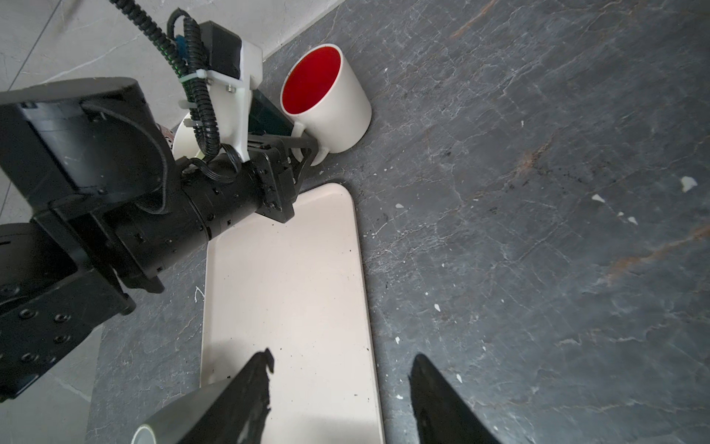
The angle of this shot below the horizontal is 61 degrees.
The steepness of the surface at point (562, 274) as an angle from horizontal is 0 degrees.
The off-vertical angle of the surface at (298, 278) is 89 degrees.
